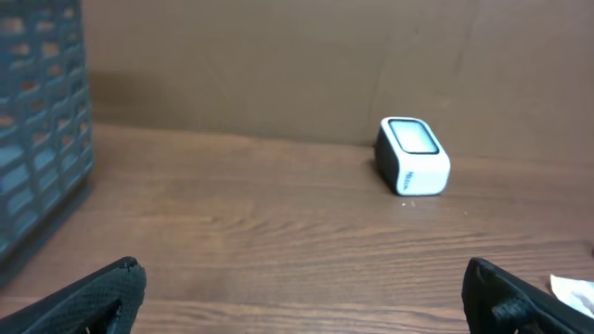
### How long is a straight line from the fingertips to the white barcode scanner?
~40.8 cm

